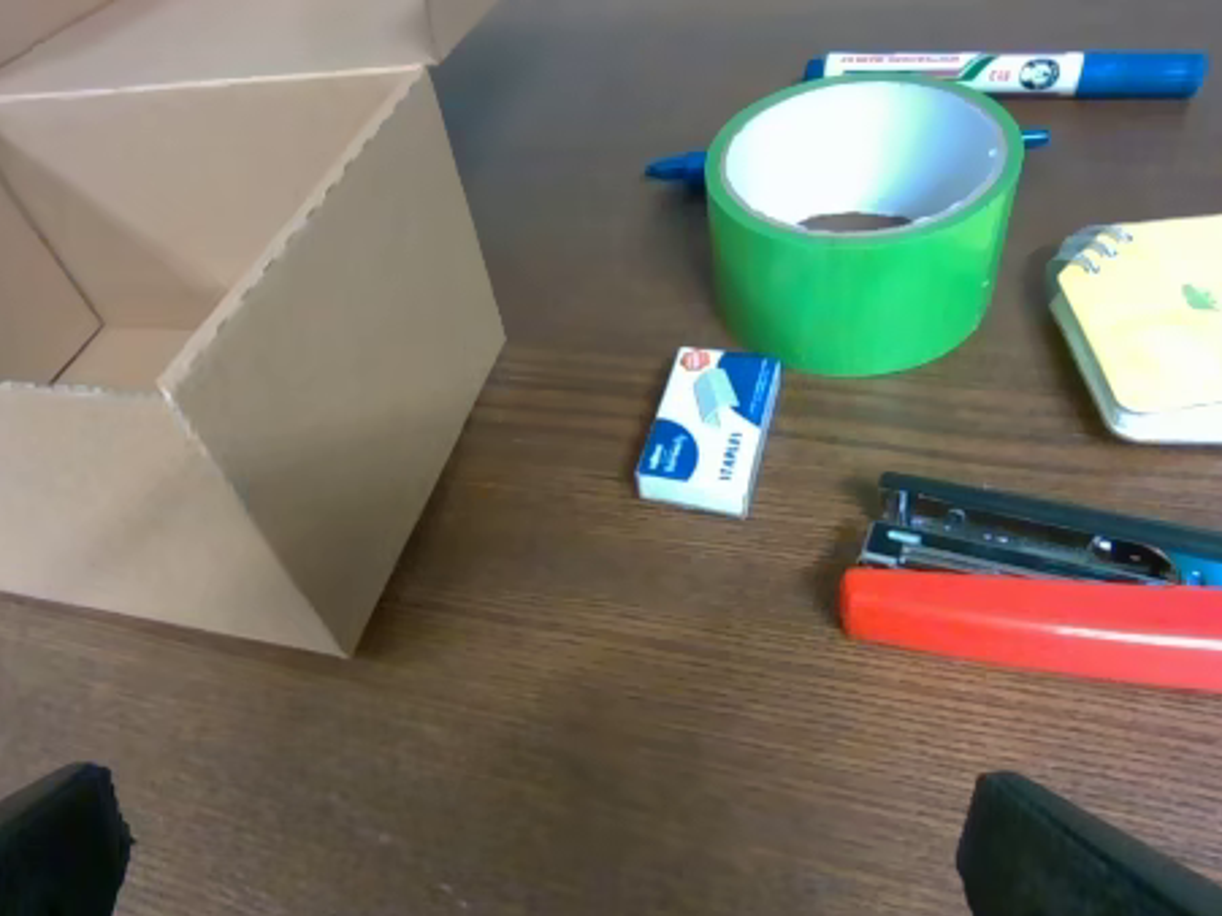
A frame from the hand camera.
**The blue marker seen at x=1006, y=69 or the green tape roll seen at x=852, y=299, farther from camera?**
the blue marker

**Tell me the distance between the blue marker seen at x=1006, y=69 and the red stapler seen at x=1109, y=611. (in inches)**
9.5in

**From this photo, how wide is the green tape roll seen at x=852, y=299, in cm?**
8.0cm

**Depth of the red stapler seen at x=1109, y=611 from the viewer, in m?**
0.191m

